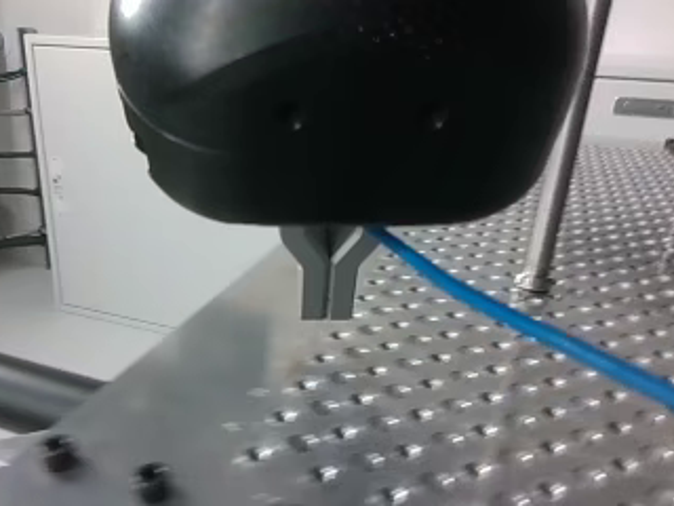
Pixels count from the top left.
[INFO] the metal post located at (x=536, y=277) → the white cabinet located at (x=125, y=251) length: 1.393 metres.
